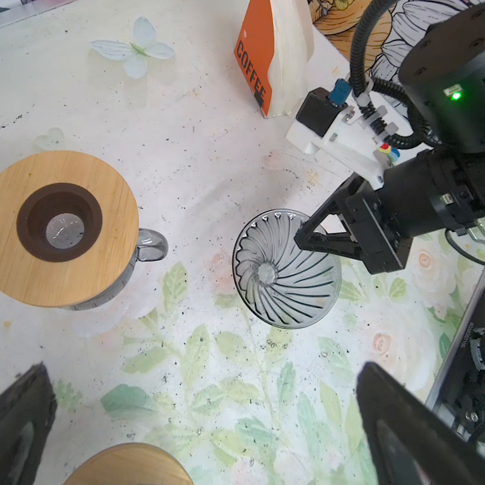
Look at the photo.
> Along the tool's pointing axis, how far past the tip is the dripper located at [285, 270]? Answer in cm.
Something like 21.8 cm.
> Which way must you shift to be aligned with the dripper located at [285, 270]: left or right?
It's right for the dripper located at [285, 270].
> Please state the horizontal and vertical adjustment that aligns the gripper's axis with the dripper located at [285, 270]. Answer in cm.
Go 9.1 cm right and 12.7 cm down.
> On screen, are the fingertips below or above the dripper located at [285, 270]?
The fingertips appear below the dripper located at [285, 270] in the image.
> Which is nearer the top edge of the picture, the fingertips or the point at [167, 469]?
The fingertips are closer to the top edge than the point at [167, 469].
